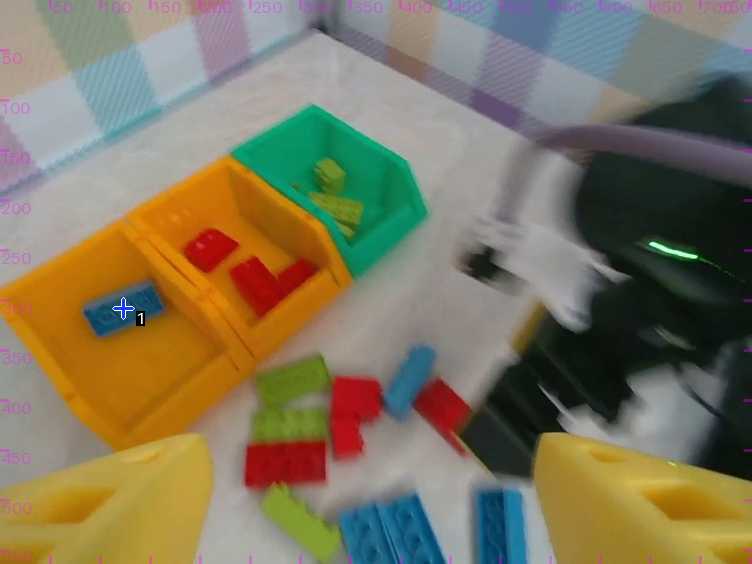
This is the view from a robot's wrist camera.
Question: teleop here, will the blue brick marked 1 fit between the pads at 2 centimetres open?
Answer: No.

